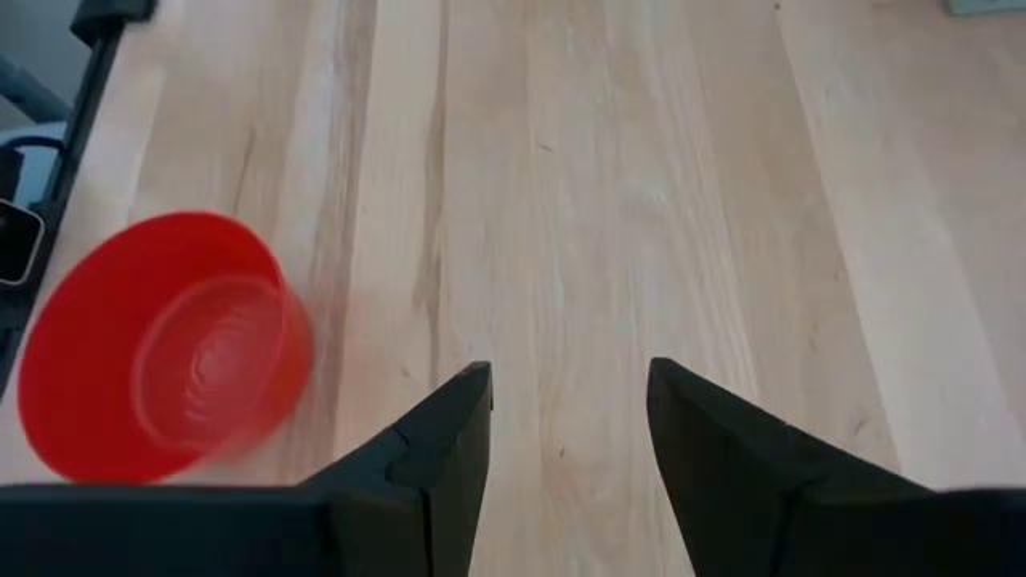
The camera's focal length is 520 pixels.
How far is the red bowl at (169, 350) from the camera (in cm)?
24.1
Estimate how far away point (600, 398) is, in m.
0.233
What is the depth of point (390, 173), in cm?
29.1
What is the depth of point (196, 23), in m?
0.358
